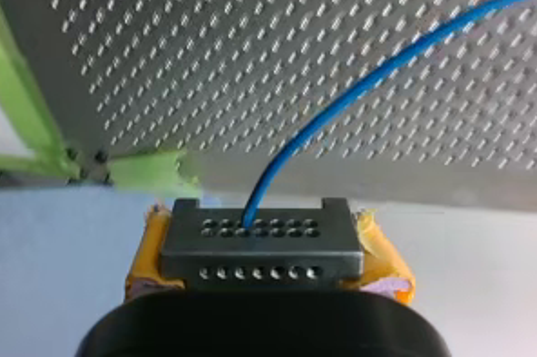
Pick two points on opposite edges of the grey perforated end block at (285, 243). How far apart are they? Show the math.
Real span ≈ 4.0 cm
Edges: (162, 243), (360, 243)
Span in pixels = 360 − 162 = 198 px
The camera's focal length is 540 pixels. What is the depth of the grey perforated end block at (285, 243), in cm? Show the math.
Depth = focal length × real span / span in pixels = 540 × 4.0 / 198 = 10.9 cm
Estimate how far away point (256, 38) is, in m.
0.37
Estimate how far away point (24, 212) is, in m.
0.55
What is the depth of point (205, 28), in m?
0.37
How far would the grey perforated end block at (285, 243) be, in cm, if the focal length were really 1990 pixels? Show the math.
Depth = focal length × real span / span in pixels = 1990 × 4.0 / 198 = 40.2 cm
